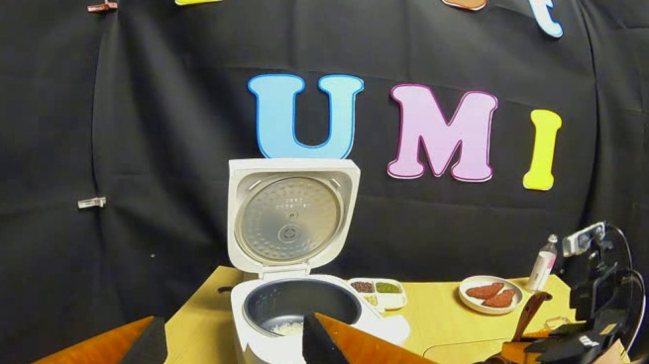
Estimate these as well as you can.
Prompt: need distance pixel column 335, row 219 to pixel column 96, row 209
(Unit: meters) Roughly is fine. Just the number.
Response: 0.74

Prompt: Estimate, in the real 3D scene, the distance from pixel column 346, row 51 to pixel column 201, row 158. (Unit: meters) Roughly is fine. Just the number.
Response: 0.56

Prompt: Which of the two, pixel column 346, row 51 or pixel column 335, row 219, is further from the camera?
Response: pixel column 346, row 51

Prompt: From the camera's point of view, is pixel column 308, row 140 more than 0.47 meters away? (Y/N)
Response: Y

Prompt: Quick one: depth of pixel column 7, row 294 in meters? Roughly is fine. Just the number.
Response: 0.43

